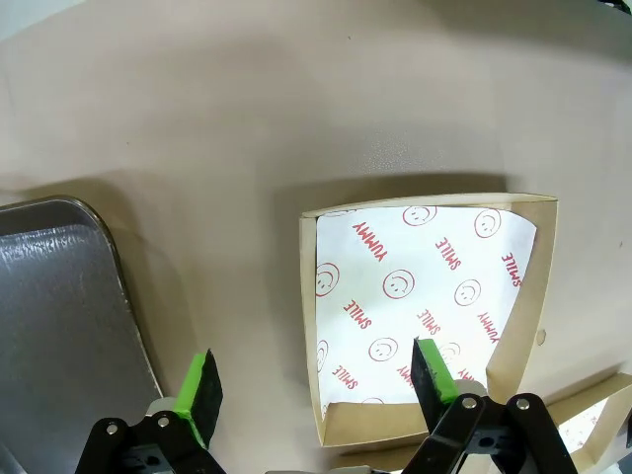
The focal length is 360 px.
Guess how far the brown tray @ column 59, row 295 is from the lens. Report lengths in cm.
Roughly 17.7 centimeters.
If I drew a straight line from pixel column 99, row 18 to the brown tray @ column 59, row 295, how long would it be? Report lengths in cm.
I get 16.1 centimeters.
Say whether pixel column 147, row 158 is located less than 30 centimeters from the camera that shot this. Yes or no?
yes
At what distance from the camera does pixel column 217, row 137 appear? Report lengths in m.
0.162 meters from the camera.
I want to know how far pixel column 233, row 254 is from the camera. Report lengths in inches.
I'd say 7.1 inches.
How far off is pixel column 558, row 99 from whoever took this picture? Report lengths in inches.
Roughly 6.5 inches.
